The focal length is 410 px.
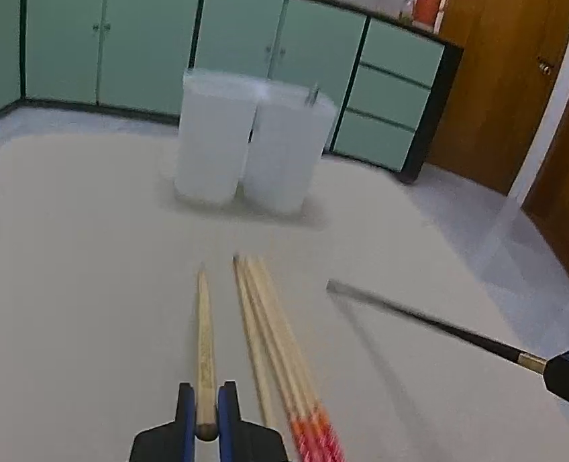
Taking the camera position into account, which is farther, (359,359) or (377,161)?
(377,161)

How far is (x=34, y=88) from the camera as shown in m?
1.828

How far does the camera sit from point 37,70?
1.776 metres

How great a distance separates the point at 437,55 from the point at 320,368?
1831mm

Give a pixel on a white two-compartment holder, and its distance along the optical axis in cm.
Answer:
(249, 144), 39.9 cm

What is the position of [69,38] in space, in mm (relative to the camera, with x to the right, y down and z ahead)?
(-1004, -1008, 1692)

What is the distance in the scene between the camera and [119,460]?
0.182 metres

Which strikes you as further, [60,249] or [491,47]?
[491,47]

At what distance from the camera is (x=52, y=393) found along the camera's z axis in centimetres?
20.0

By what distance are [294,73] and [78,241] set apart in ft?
5.476

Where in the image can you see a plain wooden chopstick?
(204, 342)

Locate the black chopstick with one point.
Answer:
(427, 318)

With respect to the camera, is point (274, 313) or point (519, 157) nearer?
point (274, 313)

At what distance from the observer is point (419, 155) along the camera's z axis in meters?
1.978

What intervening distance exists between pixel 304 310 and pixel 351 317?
4.3 cm

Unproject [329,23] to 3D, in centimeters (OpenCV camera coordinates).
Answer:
(23.3, -92.4, 167.0)

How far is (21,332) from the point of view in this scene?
8.96 inches

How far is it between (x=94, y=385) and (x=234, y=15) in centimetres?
180.2

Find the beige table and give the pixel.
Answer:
[38, 302]

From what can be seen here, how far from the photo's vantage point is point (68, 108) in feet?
6.324

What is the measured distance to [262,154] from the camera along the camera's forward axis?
408mm
